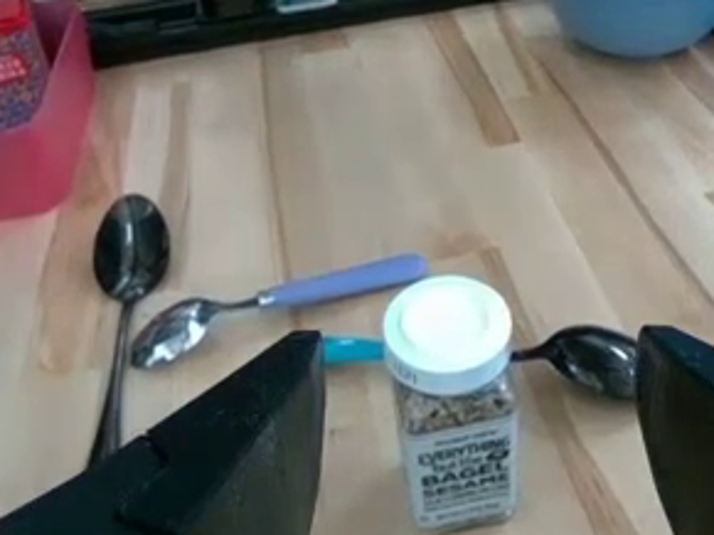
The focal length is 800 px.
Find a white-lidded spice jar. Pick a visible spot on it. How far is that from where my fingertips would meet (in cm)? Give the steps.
Where the fingertips would meet: pixel (499, 371), depth ~ 10.9 cm
White-lidded spice jar: pixel (444, 324), depth ~ 27.7 cm
Forward = object depth - fingertip depth = 27.7 - 10.9 = 16.8 cm
Right of the fingertips ~ -0.3 cm
Down from the fingertips ~ 1.2 cm
Distance = sqrt(forward**2 + right**2 + down**2) = sqrt(16.8**2 + (-0.3)**2 + 1.2**2) = 16.8 cm
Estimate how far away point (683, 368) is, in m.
0.10
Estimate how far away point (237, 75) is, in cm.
63.2
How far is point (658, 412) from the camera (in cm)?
11.0
